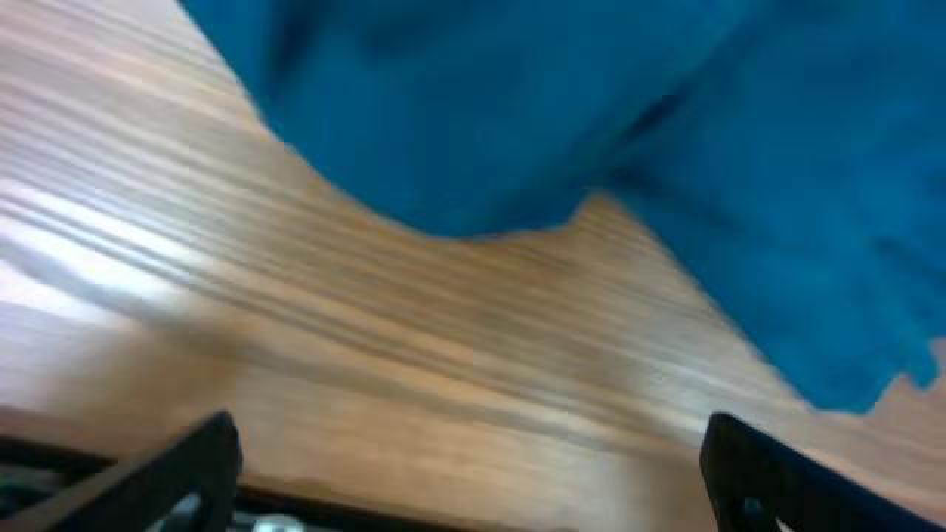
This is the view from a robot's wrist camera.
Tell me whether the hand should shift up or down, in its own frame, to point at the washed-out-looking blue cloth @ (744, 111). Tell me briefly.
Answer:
Move the gripper up.
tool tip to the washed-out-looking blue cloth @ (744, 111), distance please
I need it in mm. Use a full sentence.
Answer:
The separation between the fingertips and the washed-out-looking blue cloth @ (744, 111) measures 201 mm.
